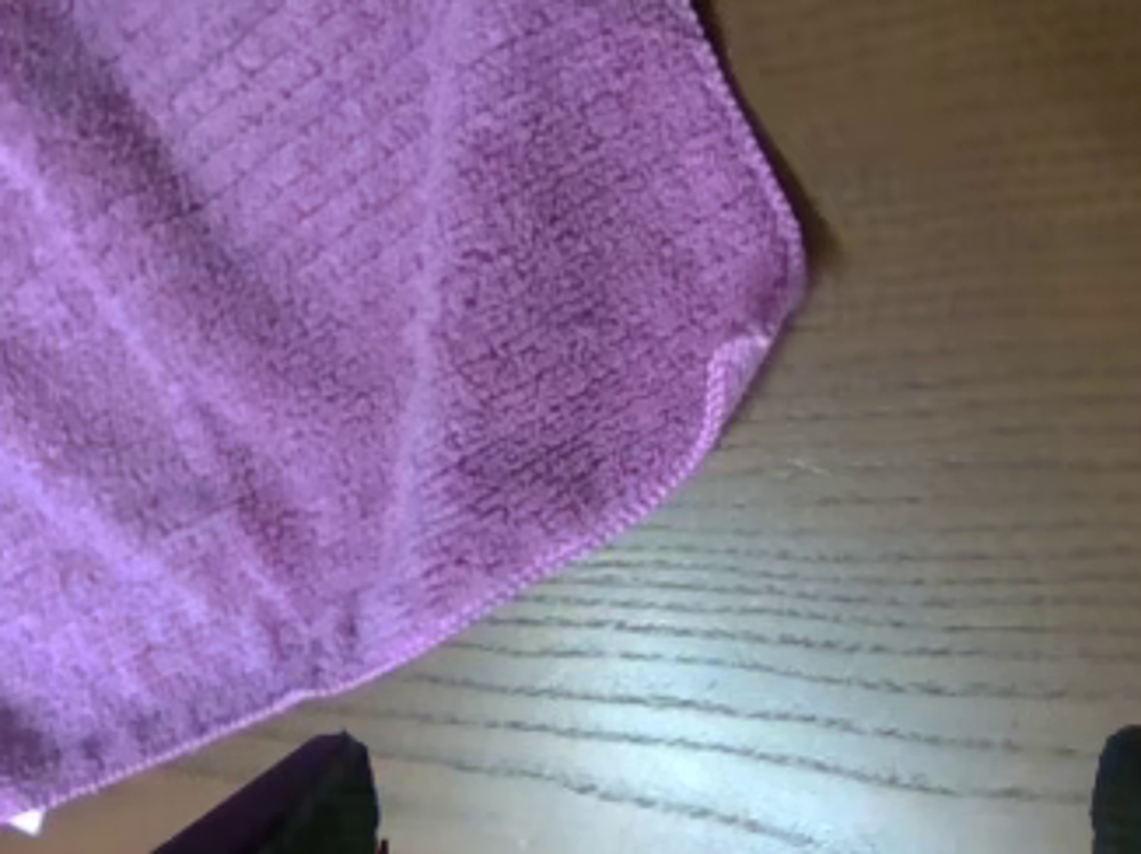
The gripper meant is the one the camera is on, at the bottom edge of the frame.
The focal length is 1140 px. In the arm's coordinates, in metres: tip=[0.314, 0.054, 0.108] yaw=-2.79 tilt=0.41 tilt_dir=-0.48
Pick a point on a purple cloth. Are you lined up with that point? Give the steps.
Purple cloth: at (208, 250)
Going straight down, the gripper lands at: (905, 509)
Error right in the image ≈ -0.151 m
Error up in the image ≈ 0.047 m
Image right, in the arm's axes = (cos(yaw), sin(yaw)) = (cos(-2.79), sin(-2.79)) = (-0.939, -0.344)
Image up, in the arm's axes = (-sin(yaw), cos(yaw)) = (0.344, -0.939)
Move = error right × image right + error up × image up = -0.151 × (-0.939, -0.344) + 0.047 × (0.344, -0.939) = (0.158, 0.008) m
Target = tip + move = (0.314, 0.054) + (0.158, 0.008) = (0.472, 0.062) m
Distance to move = √(0.158² + 0.008²) = 0.158 m
Lined up (within 0.02 m)? 0.158 ≥ 0.02, so no
